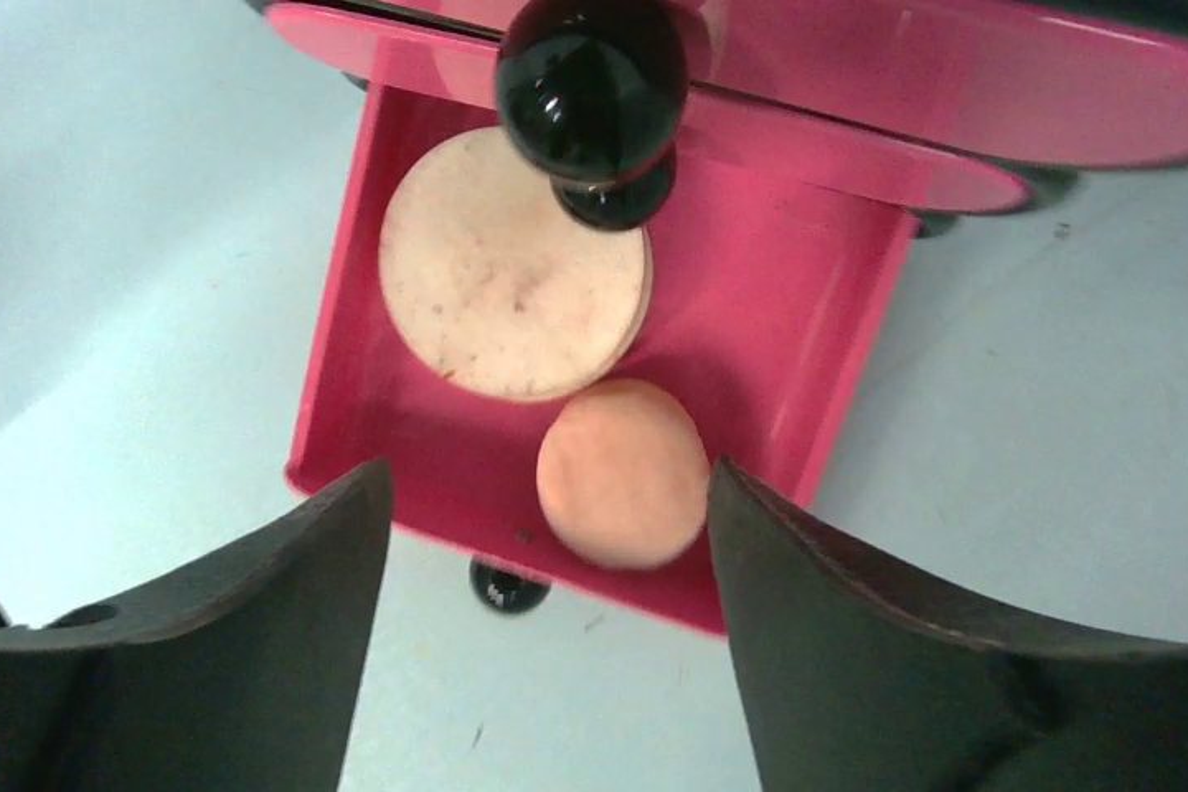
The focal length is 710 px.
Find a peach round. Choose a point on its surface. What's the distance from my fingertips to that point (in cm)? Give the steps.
Where the fingertips would meet: pixel (548, 477), depth ≈ 14.9 cm
Peach round: pixel (622, 472), depth ≈ 23.3 cm
Forward = object depth - fingertip depth = 23.3 - 14.9 = 8.4 cm
Right of the fingertips ≈ 2.3 cm
Down from the fingertips ≈ 0.8 cm
Straight-line distance = √(forward² + right² + down²) = √(8.4² + 2.3² + 0.8²) = 8.7 cm
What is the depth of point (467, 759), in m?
0.296
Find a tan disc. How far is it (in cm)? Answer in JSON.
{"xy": [509, 266], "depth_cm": 23.2}
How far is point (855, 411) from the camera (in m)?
0.259
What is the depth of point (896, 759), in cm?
6.8
